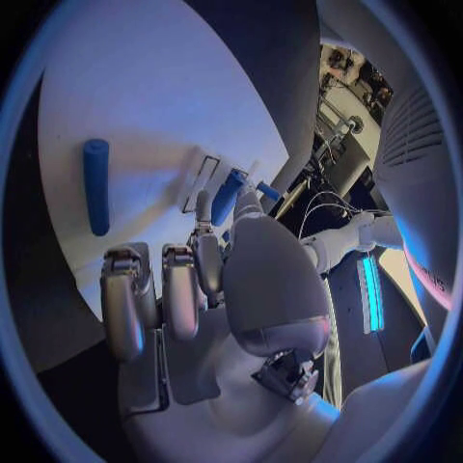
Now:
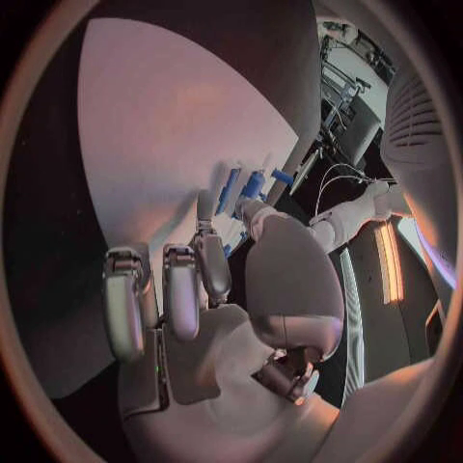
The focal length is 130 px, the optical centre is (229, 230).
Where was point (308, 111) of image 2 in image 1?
[301, 130]
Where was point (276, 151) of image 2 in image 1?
[264, 162]
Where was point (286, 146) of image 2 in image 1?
[277, 162]
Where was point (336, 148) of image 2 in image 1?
[324, 178]
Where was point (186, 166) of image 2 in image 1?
[153, 136]
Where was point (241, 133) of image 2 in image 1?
[225, 121]
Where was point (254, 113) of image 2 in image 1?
[243, 103]
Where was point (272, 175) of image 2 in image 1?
[258, 187]
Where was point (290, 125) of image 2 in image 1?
[282, 138]
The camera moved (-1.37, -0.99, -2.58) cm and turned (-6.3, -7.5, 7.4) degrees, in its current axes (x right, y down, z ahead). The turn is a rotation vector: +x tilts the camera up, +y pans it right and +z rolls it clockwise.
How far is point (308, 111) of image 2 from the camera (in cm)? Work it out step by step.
In image 1: (301, 130)
Lens distortion: too large to triangulate
Estimated depth ≈ 22.3 cm
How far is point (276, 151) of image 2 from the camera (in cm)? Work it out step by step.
In image 1: (264, 162)
Lens distortion: too large to triangulate
Estimated depth ≈ 22.1 cm
